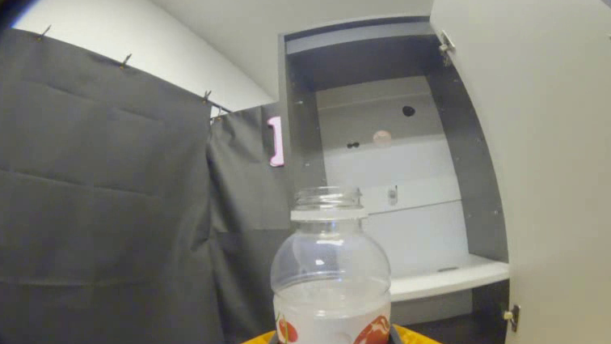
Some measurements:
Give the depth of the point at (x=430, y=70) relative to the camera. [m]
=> 0.650m.
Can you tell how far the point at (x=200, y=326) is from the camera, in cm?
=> 84.1cm.
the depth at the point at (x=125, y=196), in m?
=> 0.835m.
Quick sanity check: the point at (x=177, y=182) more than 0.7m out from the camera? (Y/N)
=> Y.
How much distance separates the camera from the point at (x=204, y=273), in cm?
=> 99.3cm.
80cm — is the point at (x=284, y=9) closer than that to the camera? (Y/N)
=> N.
